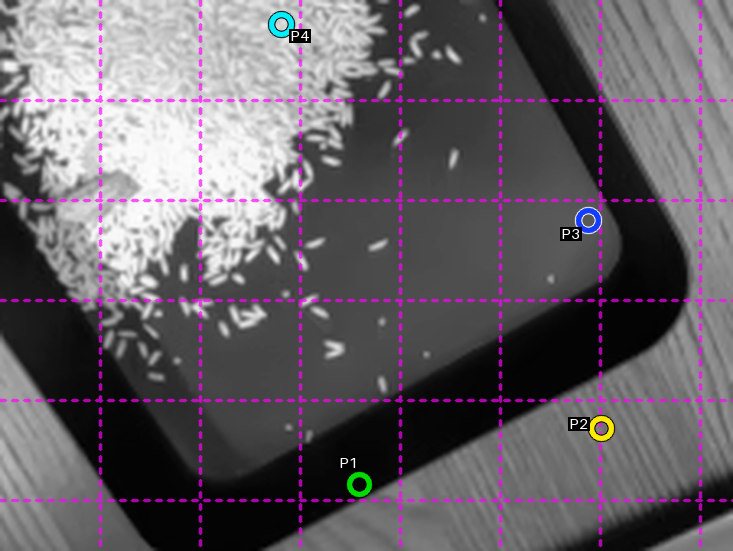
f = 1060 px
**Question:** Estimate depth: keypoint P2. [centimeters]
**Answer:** 36.6cm

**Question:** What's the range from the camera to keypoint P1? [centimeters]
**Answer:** 36.2cm

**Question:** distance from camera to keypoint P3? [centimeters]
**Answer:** 34.5cm

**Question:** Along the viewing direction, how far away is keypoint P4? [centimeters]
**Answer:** 32.6cm

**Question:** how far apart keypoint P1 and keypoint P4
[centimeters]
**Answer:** 15.4cm

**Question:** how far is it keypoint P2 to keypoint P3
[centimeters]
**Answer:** 7.3cm

